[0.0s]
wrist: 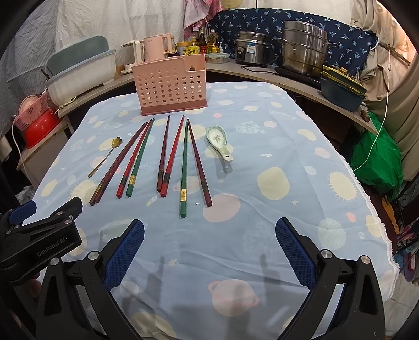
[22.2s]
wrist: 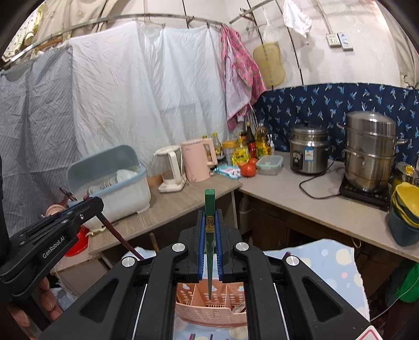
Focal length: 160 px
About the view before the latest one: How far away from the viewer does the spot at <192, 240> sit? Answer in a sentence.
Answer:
I'd say 6.8 inches.
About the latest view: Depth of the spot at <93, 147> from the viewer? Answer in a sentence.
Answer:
The spot at <93, 147> sits about 28.1 inches away.
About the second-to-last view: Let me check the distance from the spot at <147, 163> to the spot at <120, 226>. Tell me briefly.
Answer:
Close to 4.8 inches.
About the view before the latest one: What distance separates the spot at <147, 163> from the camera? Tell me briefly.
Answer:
Somewhere near 10.5 inches.
